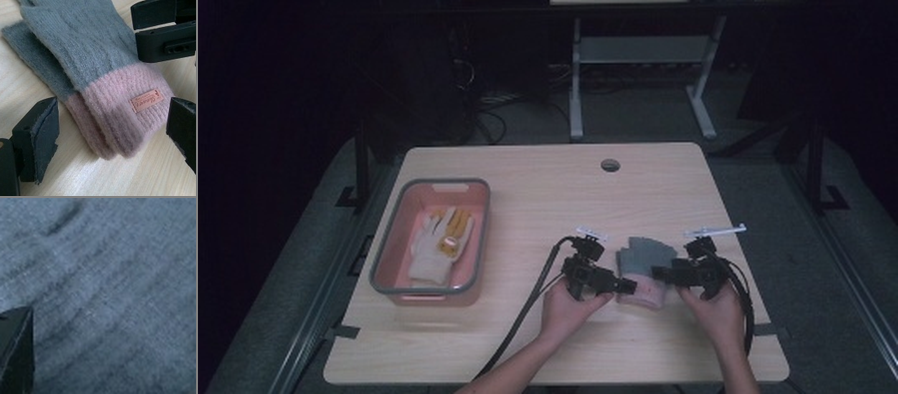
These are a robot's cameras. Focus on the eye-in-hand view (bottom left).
Q: how far away is the gloves at [156, 272] from the camera in this shot
[centimetres]
A: 14.0
Q: Compute the depth of the surface at [78, 356] in camera coordinates. [centimetres]
A: 13.0
Q: How far is the surface at [41, 378] from me, looking through this camera? [centimetres]
A: 12.5
Q: What's the camera depth reading for the surface at [7, 296]? [centimetres]
A: 12.3
Q: how far is the gloves at [156, 272] from the surface at [0, 276] in real life
[centimetres]
A: 5.6
